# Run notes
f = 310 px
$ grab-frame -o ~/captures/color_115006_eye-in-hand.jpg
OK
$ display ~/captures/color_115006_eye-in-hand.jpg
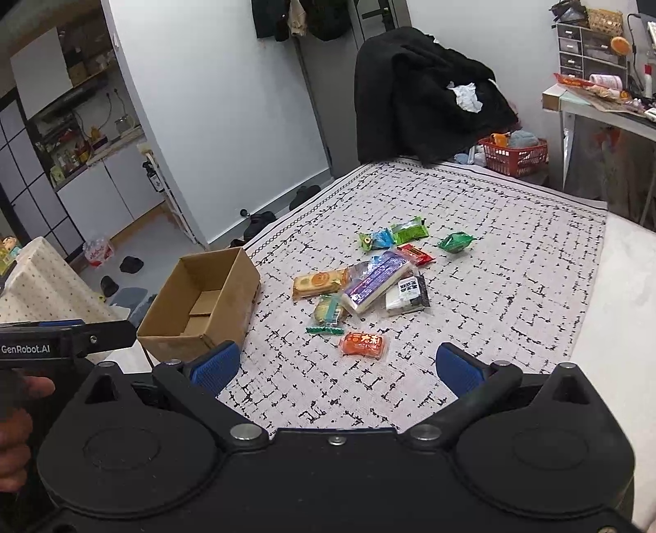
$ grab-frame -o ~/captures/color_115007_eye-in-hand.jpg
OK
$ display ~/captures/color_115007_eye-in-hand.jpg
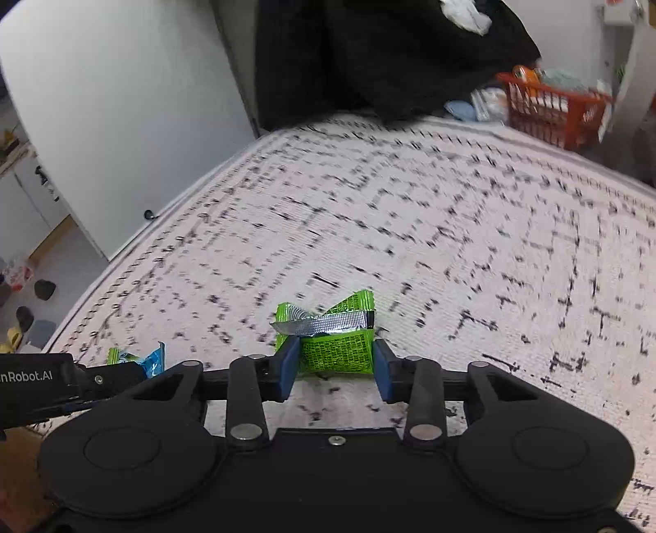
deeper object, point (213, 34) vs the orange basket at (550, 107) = point (213, 34)
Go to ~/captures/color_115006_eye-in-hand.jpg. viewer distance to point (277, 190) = 1706 mm
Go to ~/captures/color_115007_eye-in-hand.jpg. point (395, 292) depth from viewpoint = 194 mm
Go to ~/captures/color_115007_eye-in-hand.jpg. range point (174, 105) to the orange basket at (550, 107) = 1271 mm
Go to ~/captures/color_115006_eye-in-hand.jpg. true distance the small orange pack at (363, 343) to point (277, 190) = 1482 mm
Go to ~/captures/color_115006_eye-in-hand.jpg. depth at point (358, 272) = 496 mm
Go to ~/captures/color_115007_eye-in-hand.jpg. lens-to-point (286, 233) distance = 257 mm
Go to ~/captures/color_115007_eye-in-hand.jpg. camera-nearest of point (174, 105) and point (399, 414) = point (399, 414)
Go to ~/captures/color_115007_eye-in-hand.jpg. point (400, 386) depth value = 89 mm
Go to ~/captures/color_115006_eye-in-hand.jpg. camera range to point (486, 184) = 616 mm
